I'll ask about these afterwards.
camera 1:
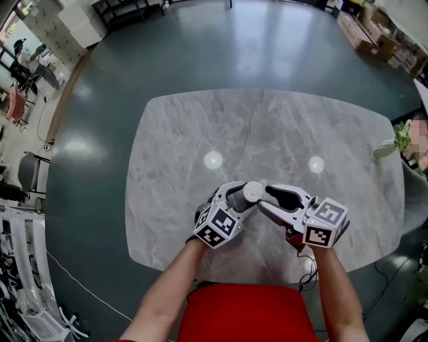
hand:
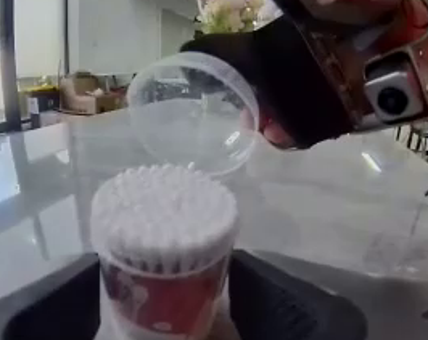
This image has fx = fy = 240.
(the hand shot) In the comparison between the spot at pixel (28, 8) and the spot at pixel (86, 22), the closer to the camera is the spot at pixel (28, 8).
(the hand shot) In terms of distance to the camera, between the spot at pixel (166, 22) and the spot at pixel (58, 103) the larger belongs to the spot at pixel (166, 22).
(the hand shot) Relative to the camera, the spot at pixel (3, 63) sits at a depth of 1.83 metres.
